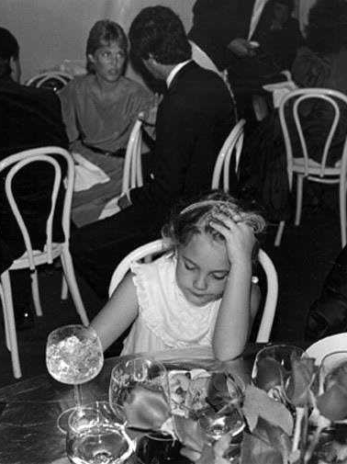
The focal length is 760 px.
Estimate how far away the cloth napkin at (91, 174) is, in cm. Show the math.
Edge pixels: (78, 152), (78, 192)
Physical size ≈ 18.9 cm
Size in pixels = 192 - 152 = 40 px
Depth = focal length × physical size / size in pixels = 760 × 18.9 / 40 = 359.1 cm
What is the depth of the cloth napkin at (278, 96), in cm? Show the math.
Edge pixels: (271, 100), (296, 87)
Physical size ≈ 18.2 cm
Size in pixels = √((296 - 271)² + (100 - 87)²) = 28 px
Depth = focal length × physical size / size in pixels = 760 × 18.2 / 28 = 494.0 cm
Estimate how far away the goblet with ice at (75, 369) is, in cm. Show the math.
Edge pixels: (67, 324), (88, 427)
Physical size ≈ 18.5 cm
Size in pixels = √((88 - 67)² + (427 - 324)²) = 105 px
Depth = focal length × physical size / size in pixels = 760 × 18.5 / 105 = 133.9 cm
